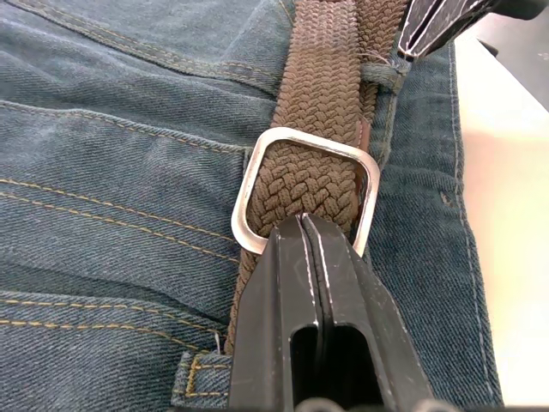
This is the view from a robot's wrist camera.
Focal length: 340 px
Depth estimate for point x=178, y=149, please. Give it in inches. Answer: 4.8 in
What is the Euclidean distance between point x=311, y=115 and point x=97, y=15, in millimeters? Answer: 154 mm
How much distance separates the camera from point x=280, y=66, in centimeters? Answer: 16.2 cm
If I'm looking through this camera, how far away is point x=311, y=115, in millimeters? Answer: 119 mm
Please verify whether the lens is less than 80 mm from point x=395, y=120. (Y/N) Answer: N
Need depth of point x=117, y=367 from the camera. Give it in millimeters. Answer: 82 mm
